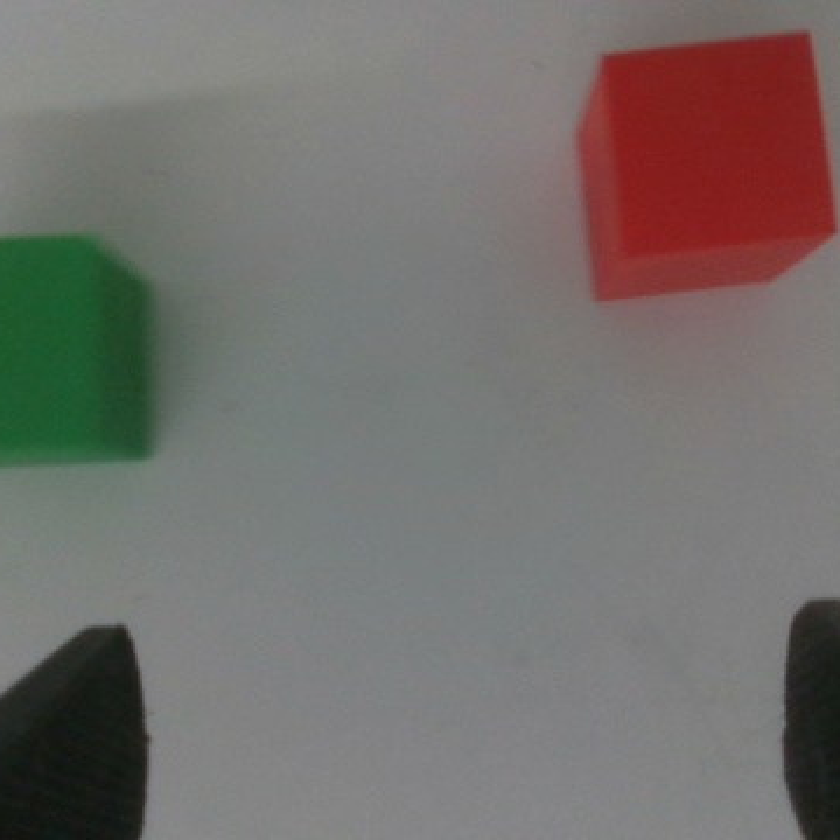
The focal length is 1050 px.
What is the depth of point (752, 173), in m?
0.244
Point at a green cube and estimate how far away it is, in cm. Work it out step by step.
Position in the image: (12, 383)
Edge pixels: (11, 239), (11, 463)
Span in the image = 463 - 239 = 224 px
Physical span ≈ 5.2 cm
Depth = focal length * physical span / span in the image = 1050 * 5.2 / 224 = 24.4 cm
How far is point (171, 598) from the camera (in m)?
0.288
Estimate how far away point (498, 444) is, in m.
0.290
